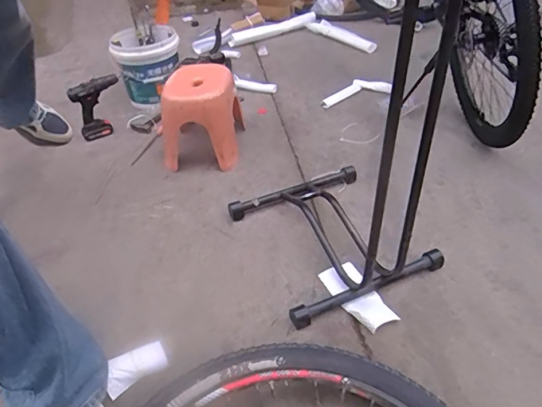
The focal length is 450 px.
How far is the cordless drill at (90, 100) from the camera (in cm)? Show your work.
Opposite edges: (92, 78), (92, 141)
Real size ~ 23.1 cm
Size in the image = 141 - 78 = 63 px
Depth = focal length * real size / size in the image = 450 * 23.1 / 63 = 165.0 cm
